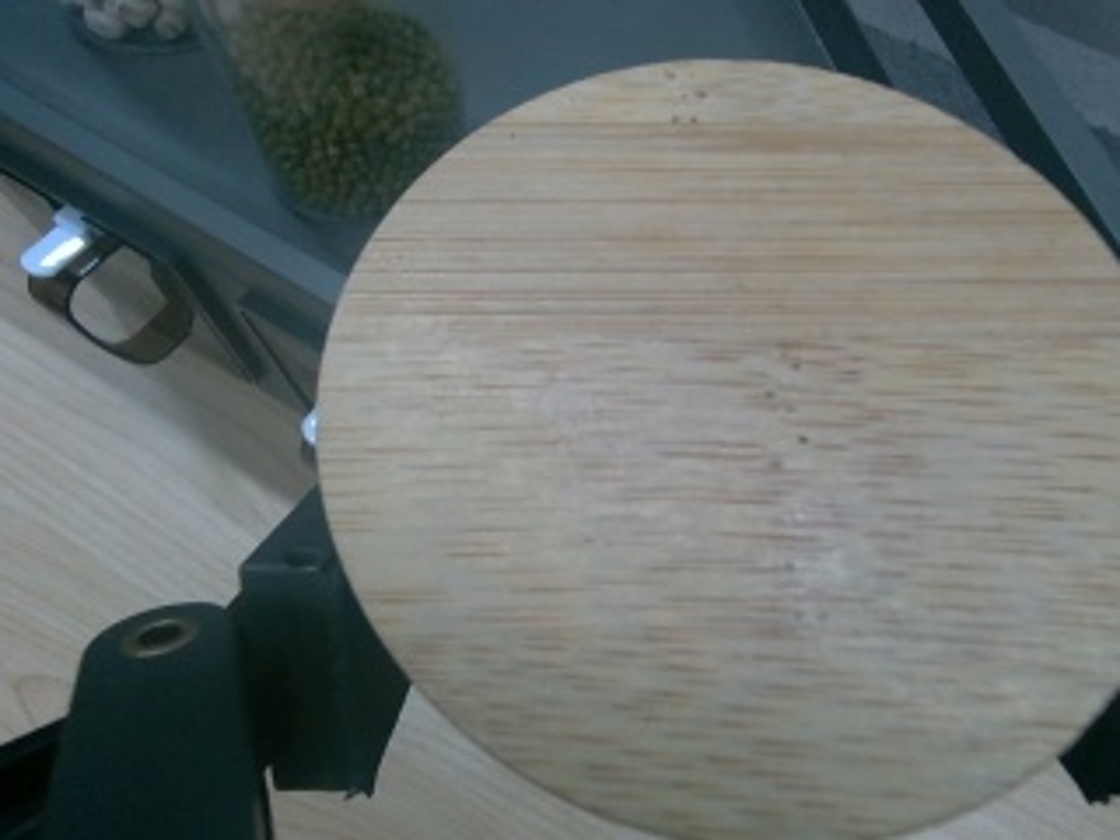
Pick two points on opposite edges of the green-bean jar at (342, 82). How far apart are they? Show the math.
Actual size: about 5.1 cm
Endpoints: (253, 124), (434, 41)
Size in the image = sqrt((434 - 253)^2 + (124 - 41)^2) = 199 px
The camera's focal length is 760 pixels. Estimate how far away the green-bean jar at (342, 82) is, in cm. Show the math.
Distance = focal length * actual size / size in the image = 760 * 5.1 / 199 = 19.5 cm
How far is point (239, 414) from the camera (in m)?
0.314
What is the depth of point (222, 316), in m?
0.247
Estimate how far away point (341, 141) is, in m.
0.196
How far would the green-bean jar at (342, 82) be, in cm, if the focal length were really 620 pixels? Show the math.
Distance = focal length * actual size / size in the image = 620 * 5.1 / 199 = 15.9 cm
